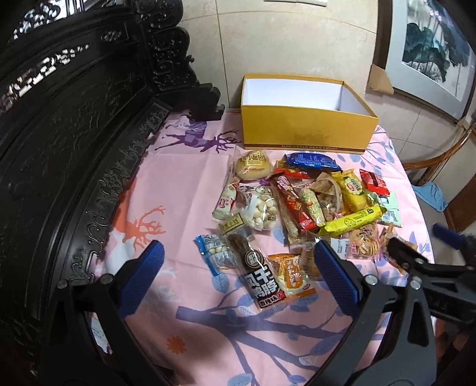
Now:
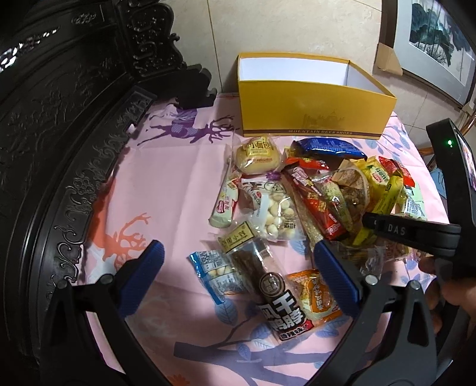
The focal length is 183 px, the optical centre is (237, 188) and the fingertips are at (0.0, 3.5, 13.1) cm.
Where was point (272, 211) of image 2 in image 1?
[259, 208]
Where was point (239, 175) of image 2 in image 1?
[238, 180]
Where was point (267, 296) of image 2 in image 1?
[250, 267]
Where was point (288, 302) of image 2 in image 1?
[265, 273]
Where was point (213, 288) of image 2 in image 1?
[211, 262]
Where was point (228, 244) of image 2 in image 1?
[225, 228]
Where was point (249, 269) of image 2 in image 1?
[239, 248]
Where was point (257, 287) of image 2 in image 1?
[244, 261]
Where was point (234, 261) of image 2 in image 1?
[228, 242]
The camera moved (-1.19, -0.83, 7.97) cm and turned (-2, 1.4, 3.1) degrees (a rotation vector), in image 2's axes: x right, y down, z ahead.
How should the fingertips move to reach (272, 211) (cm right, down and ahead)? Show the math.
Same point in image 1: (259, 208)
Lens distortion: small
Without the rotation = (259, 208) rotated by (2, -1.4, -3.1) degrees = (255, 200)
Shift in x = 255 - 272 = -17 px
Pixels from centre = 255 - 237 = 18 px
Depth = (focal length * move right - pixels from centre * move ahead) / shift = (183 * (-1.19) - 18 * 7.97) / (-17) = (-217.77 - 143.46) / (-17) = -361.23 / (-17) = 21.2 cm
Right of the camera = (x - centre x) * depth / focal length = (272 - 237) * 21.2 / 183 = 4.1 cm
Down from the camera = (y - centre y) * depth / focal length = (211 - 188) * 21.2 / 183 = 2.7 cm
Offset = (right, down, depth) - fingertips = (4.1, 2.7, 21.2) - (0.0, 3.5, 13.1) = (4.1, -0.8, 8.1) cm
Would the fingertips close on that exact spot? no
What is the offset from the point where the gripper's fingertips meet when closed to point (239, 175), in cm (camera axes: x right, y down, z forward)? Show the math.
Same point in image 1: (238, 180)
Lens distortion: small
Without the rotation = (238, 180) rotated by (2, -1.4, -3.1) degrees = (233, 174)
Shift in x = 233 - 239 = -6 px, too small to triangulate
Depth ~ 28.3 cm
Right of the camera = (x - centre x) * depth / focal length = (239 - 237) * 28.3 / 183 = 0.3 cm
Down from the camera = (y - centre y) * depth / focal length = (175 - 188) * 28.3 / 183 = -2.0 cm
Offset = (right, down, depth) - fingertips = (0.3, -2.0, 28.3) - (0.0, 3.5, 13.1) = (0.3, -5.5, 15.2) cm
Would the fingertips close on that exact spot? no
